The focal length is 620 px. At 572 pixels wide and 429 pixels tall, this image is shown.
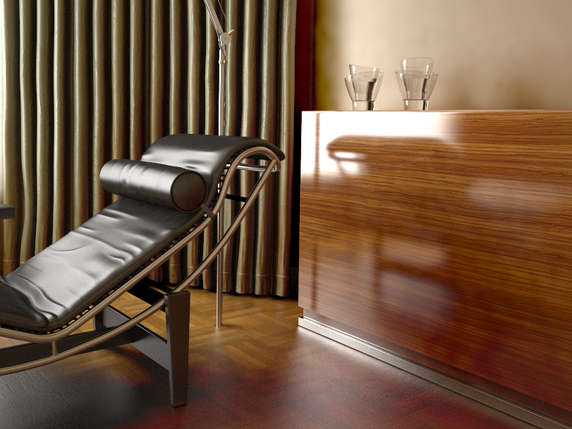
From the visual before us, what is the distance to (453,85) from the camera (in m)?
2.46

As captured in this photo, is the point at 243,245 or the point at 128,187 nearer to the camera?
the point at 128,187

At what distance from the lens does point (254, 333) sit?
2.56 meters

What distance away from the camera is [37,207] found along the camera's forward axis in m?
3.22

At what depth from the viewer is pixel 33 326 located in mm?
1649

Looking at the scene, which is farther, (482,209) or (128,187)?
(128,187)

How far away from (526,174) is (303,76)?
1595 mm

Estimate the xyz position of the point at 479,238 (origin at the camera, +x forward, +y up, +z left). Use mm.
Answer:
(1913, -70, -587)

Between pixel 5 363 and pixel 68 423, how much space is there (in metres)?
0.28

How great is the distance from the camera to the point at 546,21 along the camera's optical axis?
2124 mm

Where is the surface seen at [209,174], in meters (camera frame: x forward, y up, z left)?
(1.94, 0.12, 0.24)

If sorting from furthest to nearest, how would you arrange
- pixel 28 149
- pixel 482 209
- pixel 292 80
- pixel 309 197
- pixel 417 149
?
pixel 28 149
pixel 292 80
pixel 309 197
pixel 417 149
pixel 482 209

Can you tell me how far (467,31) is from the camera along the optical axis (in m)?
2.38

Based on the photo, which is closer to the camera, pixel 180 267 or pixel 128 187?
pixel 128 187

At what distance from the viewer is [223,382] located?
6.85 feet

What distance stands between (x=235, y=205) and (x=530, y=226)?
158 centimetres

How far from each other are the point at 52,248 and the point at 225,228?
104 centimetres

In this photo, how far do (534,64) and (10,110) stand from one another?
2.47 m

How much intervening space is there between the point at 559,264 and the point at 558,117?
0.40m

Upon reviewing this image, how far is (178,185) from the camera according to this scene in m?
1.86

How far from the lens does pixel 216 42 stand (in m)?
2.98

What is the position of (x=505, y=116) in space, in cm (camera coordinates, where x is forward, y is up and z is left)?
(180, 29, -64)

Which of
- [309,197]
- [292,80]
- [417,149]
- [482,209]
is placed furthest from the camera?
[292,80]
